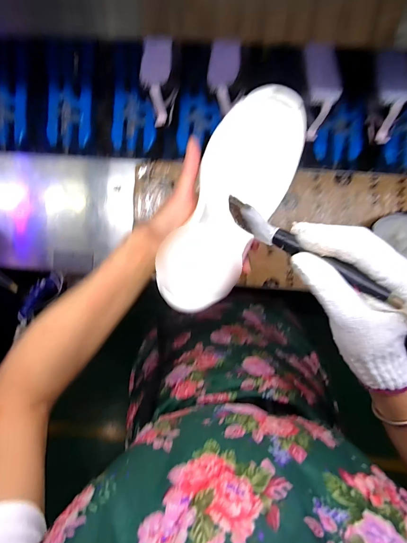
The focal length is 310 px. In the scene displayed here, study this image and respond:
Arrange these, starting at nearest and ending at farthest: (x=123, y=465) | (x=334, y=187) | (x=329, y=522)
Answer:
(x=329, y=522)
(x=123, y=465)
(x=334, y=187)

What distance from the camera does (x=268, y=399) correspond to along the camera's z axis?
0.36 metres

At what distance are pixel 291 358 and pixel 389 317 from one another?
0.30m

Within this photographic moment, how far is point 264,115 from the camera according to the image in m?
0.28

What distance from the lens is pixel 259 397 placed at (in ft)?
1.20

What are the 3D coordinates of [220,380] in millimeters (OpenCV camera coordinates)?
(21, 133, 383)

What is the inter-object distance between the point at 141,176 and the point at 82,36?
11.57 inches

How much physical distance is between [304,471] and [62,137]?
2.290 ft

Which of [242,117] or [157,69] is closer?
[242,117]

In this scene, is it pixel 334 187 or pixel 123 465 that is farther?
pixel 334 187

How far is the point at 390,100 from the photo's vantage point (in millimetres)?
519

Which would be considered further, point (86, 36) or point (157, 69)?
point (86, 36)

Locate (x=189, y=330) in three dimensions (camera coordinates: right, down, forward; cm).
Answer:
(-2.4, 10.0, 53.6)

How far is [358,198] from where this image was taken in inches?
23.63

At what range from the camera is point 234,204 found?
0.28 metres

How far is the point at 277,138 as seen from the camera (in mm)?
285

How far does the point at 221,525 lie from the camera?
186 mm

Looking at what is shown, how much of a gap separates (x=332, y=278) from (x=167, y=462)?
187 millimetres

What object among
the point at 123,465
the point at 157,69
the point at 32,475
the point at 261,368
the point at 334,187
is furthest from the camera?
the point at 334,187

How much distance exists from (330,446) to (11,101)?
80.5cm

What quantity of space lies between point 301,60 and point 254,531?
66.0cm

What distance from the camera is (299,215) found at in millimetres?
609

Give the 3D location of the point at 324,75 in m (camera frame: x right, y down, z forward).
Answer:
(0.208, -0.336, 0.537)
